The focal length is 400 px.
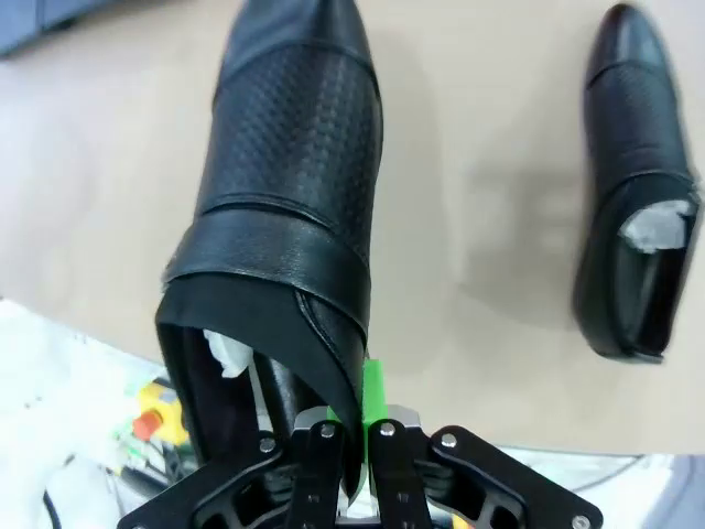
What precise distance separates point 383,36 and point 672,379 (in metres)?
0.40

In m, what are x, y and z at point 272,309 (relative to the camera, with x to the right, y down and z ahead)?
(-0.020, 0.009, 0.098)

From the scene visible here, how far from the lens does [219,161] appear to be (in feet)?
0.39

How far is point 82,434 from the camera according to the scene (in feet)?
1.64

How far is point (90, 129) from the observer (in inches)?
14.75

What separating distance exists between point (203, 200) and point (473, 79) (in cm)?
25.0

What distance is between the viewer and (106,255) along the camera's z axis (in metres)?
0.40

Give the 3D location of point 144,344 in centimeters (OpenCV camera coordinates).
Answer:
(-23.7, 8.1, 40.8)

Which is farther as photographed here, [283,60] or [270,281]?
[283,60]

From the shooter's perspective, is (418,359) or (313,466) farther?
(418,359)

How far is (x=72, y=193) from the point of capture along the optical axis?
398mm

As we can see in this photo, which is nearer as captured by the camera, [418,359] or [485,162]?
[485,162]

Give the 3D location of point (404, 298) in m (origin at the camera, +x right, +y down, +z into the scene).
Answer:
(0.042, 0.021, 0.326)

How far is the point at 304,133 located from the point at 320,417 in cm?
8.5

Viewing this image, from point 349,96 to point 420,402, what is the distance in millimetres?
283

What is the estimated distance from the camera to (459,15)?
26.9 cm

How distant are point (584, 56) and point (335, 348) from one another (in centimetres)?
31.0

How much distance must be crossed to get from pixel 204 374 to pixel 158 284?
30.7cm

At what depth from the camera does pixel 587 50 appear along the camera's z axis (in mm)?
249

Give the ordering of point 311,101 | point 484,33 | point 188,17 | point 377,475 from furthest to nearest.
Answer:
point 188,17
point 484,33
point 311,101
point 377,475

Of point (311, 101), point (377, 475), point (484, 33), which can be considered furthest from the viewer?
point (484, 33)

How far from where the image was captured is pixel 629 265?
0.20m

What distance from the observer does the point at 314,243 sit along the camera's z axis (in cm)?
10.8
